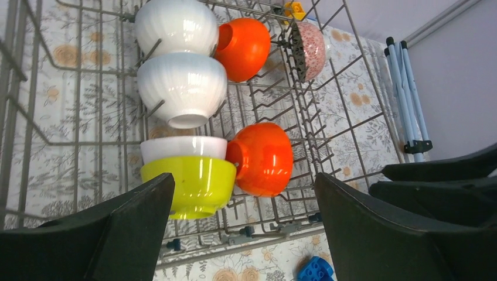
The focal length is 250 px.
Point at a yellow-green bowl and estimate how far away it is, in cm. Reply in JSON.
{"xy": [204, 175], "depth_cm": 26.4}
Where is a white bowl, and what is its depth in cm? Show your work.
Position in the image: (176, 20)
Endpoints: (135, 29), (217, 26)
Apparent size = √((217 − 135)² + (29 − 26)²) = 82 px
Physical size ≈ 10.8 cm
Distance from the camera = focal length × physical size / apparent size = 250 × 10.8 / 82 = 32.9 cm
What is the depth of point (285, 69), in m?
0.57
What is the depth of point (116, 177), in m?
0.35
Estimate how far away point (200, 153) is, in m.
0.28
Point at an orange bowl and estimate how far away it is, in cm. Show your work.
Position in the image: (244, 44)
Endpoints: (237, 81), (248, 18)
Apparent size = √((248 − 237)² + (81 − 18)²) = 64 px
Physical size ≈ 10.2 cm
Distance from the camera = focal length × physical size / apparent size = 250 × 10.2 / 64 = 39.8 cm
